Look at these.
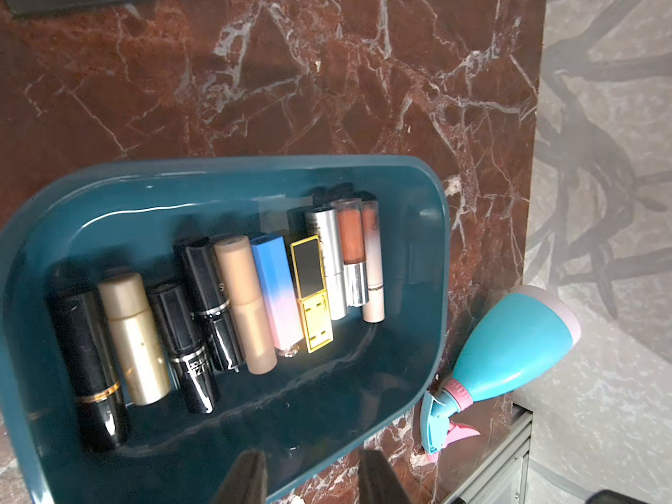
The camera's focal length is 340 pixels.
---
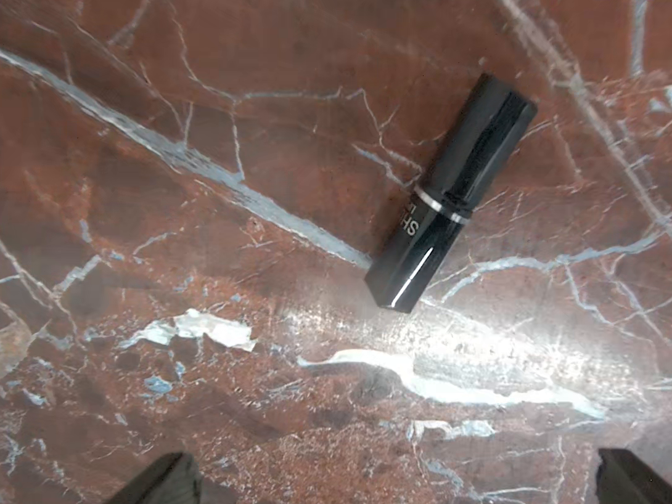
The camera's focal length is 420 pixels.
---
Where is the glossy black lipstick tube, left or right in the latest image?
Right.

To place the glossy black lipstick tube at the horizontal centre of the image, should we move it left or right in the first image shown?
Right.

